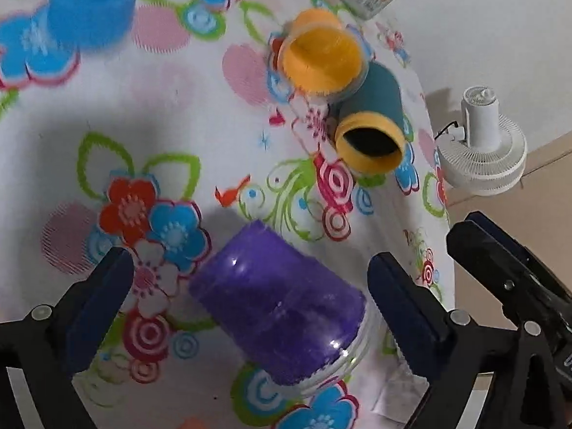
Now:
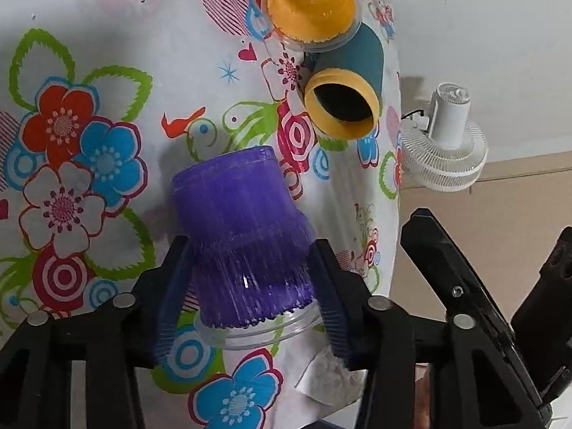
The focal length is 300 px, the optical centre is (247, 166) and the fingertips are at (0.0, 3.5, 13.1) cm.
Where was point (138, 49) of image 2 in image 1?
[181, 135]
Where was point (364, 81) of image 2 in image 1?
[384, 118]
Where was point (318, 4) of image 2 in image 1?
[330, 53]
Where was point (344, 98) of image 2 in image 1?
[371, 137]
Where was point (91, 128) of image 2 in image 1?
[157, 209]
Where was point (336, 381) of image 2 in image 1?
[413, 399]
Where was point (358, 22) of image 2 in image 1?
[367, 63]
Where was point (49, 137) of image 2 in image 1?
[122, 221]
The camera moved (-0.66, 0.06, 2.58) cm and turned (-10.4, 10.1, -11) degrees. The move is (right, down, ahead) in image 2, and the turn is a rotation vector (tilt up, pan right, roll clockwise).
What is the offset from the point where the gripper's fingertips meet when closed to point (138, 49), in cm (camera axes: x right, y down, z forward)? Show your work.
Same point in image 1: (181, 135)
Lens distortion: too large to triangulate
Estimated depth ≈ 14.7 cm
Right of the camera ≈ -6.0 cm
Down from the camera ≈ -6.4 cm
From the fingertips = (right, down, depth) − fingertips = (-6.0, -6.4, 14.7) − (0.0, 3.5, 13.1) = (-6.0, -9.9, 1.6) cm
Between the fingers? no
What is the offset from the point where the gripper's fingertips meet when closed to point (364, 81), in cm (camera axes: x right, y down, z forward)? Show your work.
Same point in image 1: (384, 118)
Lens distortion: too large to triangulate
Estimated depth ≈ 20.3 cm
Right of the camera ≈ 8.6 cm
Down from the camera ≈ -6.3 cm
From the fingertips = (right, down, depth) − fingertips = (8.6, -6.3, 20.3) − (0.0, 3.5, 13.1) = (8.6, -9.8, 7.2) cm
Between the fingers? no
